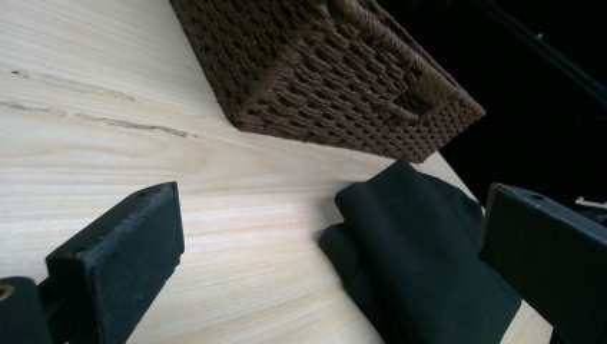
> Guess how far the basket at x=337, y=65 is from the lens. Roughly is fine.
Somewhere near 24 cm.
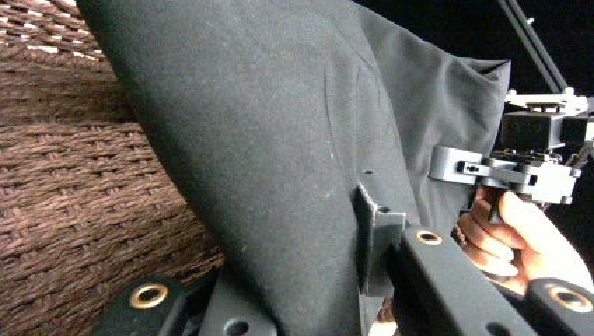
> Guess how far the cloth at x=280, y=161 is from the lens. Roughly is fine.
Somewhere near 6 cm.
